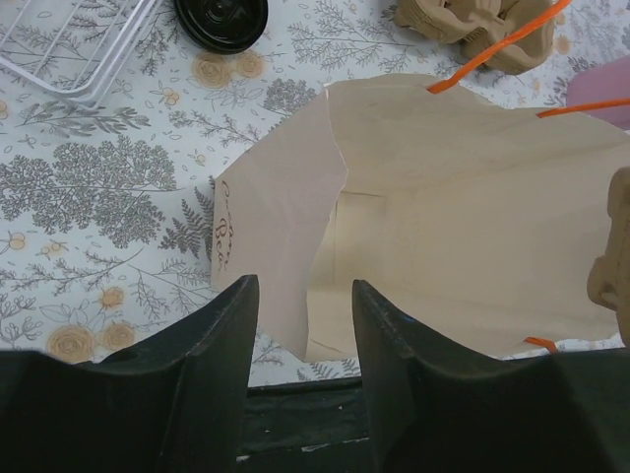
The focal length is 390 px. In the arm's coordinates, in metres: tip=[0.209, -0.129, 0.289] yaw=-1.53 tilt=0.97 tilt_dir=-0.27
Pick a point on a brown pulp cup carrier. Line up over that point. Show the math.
Brown pulp cup carrier: at (477, 22)
Where the gripper would land: (281, 281)
Gap right in the picture ~ 0.296 m
Gap up in the picture ~ 0.276 m
Picture right, in the arm's axes = (cos(yaw), sin(yaw)) = (cos(-1.53), sin(-1.53)) = (0.041, -0.999)
Picture up, in the arm's axes = (-sin(yaw), cos(yaw)) = (0.999, 0.041)
Move = gap right * picture right + gap up * picture up = 0.296 * (0.041, -0.999) + 0.276 * (0.999, 0.041) = (0.288, -0.284) m
Goal = tip + move = (0.209, -0.129) + (0.288, -0.284) = (0.497, -0.413) m
Distance to move = sqrt(0.288**2 + (-0.284)**2) = 0.404 m
Lined up already (within 0.02 m)? 0.404 >= 0.02, so no
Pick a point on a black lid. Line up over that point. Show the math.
Black lid: at (223, 27)
Where the gripper would land: (281, 281)
Gap right in the picture ~ 0.015 m, ignoring height (the point only appears left of the landing spot because of the viewpoint)
Gap up in the picture ~ 0.235 m
Picture right, in the arm's axes = (cos(yaw), sin(yaw)) = (cos(-1.53), sin(-1.53)) = (0.041, -0.999)
Picture up, in the arm's axes = (-sin(yaw), cos(yaw)) = (0.999, 0.041)
Move = gap right * picture right + gap up * picture up = 0.015 * (0.041, -0.999) + 0.235 * (0.999, 0.041) = (0.235, -0.005) m
Goal = tip + move = (0.209, -0.129) + (0.235, -0.005) = (0.444, -0.134) m
Distance to move = sqrt(0.235**2 + (-0.005)**2) = 0.235 m
Lined up already (within 0.02 m)? 0.235 >= 0.02, so no
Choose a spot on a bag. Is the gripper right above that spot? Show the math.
Bag: at (460, 202)
Where the gripper would land: (281, 281)
Gap right in the picture ~ 0.202 m
Gap up in the picture ~ 0.057 m
Picture right, in the arm's axes = (cos(yaw), sin(yaw)) = (cos(-1.53), sin(-1.53)) = (0.041, -0.999)
Picture up, in the arm's axes = (-sin(yaw), cos(yaw)) = (0.999, 0.041)
Move = gap right * picture right + gap up * picture up = 0.202 * (0.041, -0.999) + 0.057 * (0.999, 0.041) = (0.065, -0.199) m
Goal = tip + move = (0.209, -0.129) + (0.065, -0.199) = (0.274, -0.328) m
Distance to move = sqrt(0.065**2 + (-0.199)**2) = 0.209 m
Lined up (within 0.02 m)? 0.209 >= 0.02, so no
